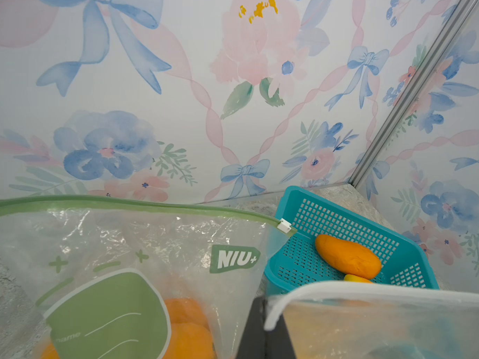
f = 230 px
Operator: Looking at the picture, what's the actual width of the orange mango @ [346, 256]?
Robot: About 6.8 centimeters
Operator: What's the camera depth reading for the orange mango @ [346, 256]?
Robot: About 53.6 centimeters
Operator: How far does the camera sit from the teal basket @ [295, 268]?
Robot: About 52.9 centimeters
